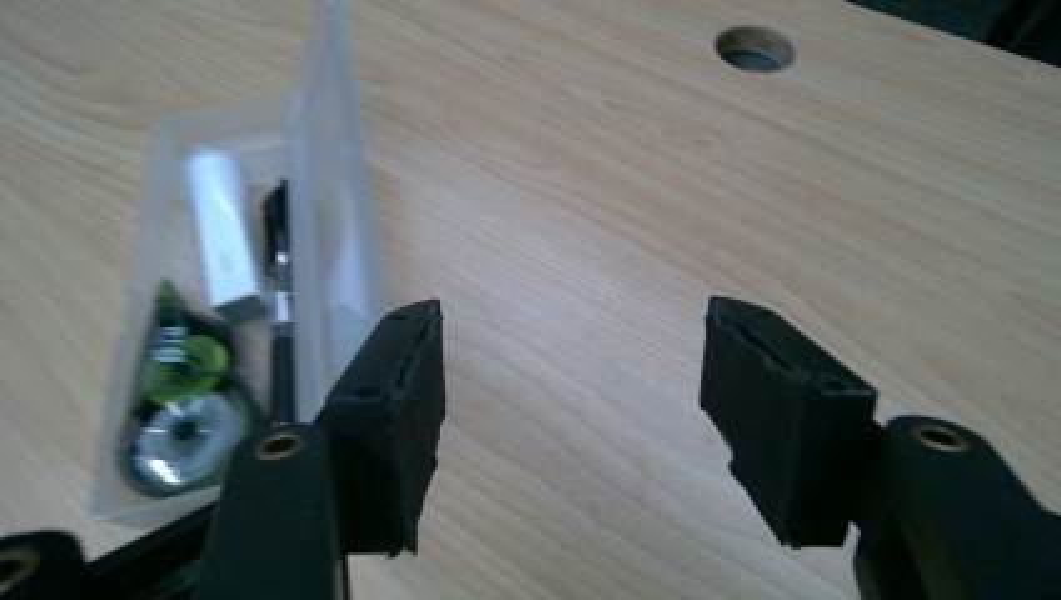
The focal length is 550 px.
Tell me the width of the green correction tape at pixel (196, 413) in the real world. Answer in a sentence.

The green correction tape at pixel (196, 413) is roughly 4.5 centimeters across.

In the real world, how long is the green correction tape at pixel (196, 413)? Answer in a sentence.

The longest visible dimension of the green correction tape at pixel (196, 413) is 6.6 centimeters.

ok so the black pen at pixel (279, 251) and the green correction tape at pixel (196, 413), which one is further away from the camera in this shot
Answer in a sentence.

Between the black pen at pixel (279, 251) and the green correction tape at pixel (196, 413), the greater distance from the camera belongs to the black pen.

